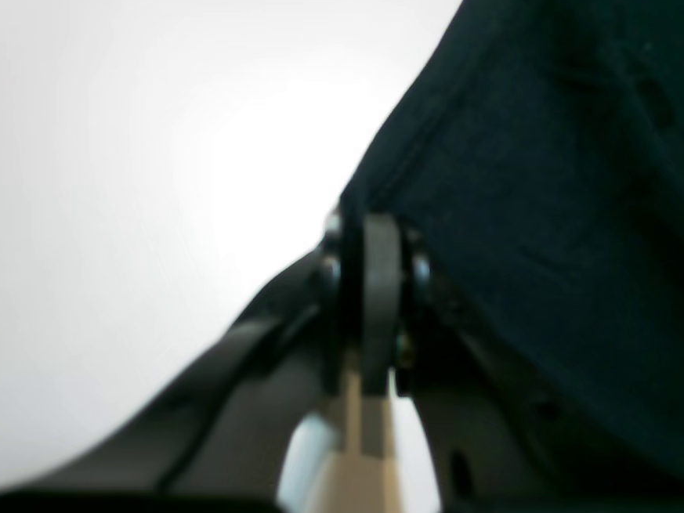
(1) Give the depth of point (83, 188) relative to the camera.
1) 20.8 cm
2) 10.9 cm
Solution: 2
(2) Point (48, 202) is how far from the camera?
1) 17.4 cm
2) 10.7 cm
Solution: 2
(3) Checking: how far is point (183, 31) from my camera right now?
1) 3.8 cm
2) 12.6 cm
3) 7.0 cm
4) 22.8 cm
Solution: 2
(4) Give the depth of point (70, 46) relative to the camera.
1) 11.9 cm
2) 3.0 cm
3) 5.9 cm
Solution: 1
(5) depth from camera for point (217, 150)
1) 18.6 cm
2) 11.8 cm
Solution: 2
